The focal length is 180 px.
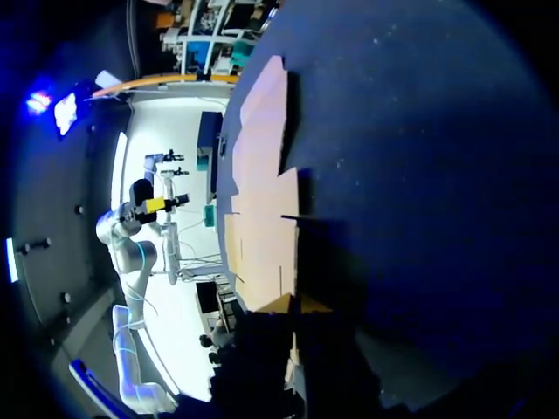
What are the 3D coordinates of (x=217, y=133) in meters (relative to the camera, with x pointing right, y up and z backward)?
(-0.593, 0.718, -1.227)

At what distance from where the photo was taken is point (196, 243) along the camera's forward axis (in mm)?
2817

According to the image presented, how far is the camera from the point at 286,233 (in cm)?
15.5

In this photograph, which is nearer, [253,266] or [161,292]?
[253,266]

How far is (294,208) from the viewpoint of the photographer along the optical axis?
5.75 inches

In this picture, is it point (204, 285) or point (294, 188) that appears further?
point (204, 285)

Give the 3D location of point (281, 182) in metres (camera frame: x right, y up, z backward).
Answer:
(-0.010, 0.039, -0.165)

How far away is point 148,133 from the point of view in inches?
88.15

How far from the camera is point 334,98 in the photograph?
0.101 metres

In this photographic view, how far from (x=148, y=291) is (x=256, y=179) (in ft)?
11.353

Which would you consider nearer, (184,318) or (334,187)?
(334,187)

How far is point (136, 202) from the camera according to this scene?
30.3cm

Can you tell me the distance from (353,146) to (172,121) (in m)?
3.725

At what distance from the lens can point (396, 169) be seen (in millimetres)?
71

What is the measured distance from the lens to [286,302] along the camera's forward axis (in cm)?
9.5

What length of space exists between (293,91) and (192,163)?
10.624 feet

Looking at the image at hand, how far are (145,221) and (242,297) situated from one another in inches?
11.54

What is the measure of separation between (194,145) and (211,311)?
270.2 cm

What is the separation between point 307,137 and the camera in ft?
0.436

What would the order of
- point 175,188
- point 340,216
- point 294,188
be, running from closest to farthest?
point 340,216, point 294,188, point 175,188

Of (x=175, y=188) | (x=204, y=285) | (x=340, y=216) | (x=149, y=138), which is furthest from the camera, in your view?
(x=149, y=138)

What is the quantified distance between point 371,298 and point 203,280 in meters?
2.184

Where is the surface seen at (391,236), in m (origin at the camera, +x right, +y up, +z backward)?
(0.047, -0.006, -0.077)
